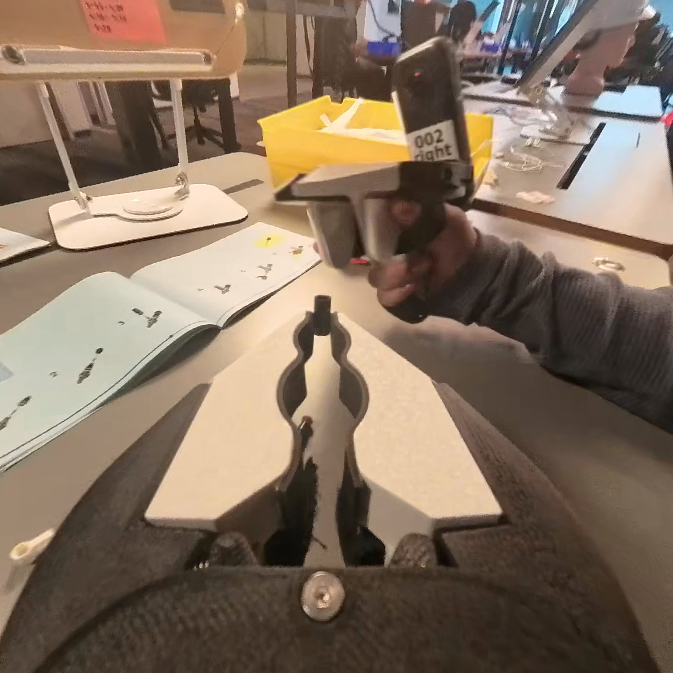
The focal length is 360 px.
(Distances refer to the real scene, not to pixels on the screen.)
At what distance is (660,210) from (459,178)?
1.921ft

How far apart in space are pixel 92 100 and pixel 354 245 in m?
4.956

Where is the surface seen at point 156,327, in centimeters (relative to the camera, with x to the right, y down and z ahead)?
(-14.1, -0.6, 27.7)

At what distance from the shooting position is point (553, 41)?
0.824m

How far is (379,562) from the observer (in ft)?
0.572

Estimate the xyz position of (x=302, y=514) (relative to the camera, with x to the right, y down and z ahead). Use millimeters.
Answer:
(-19, 98, 190)

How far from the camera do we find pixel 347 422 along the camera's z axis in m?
0.241

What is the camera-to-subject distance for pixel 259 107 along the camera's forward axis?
455.9 cm

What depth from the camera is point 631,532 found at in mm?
197

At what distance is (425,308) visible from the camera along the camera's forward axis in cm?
28.9

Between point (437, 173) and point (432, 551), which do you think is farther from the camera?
point (437, 173)

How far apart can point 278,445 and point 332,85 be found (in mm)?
3740

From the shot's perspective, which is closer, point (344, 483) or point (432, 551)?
point (432, 551)

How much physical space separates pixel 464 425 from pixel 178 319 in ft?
0.851

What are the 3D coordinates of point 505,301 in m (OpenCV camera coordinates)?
(0.128, -0.025, 0.279)

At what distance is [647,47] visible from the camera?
2741 mm

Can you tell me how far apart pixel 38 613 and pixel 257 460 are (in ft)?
0.127

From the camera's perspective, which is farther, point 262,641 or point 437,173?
point 437,173

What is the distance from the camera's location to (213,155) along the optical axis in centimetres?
308.6

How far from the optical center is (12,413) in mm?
224

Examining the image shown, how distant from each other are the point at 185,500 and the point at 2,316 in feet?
1.155
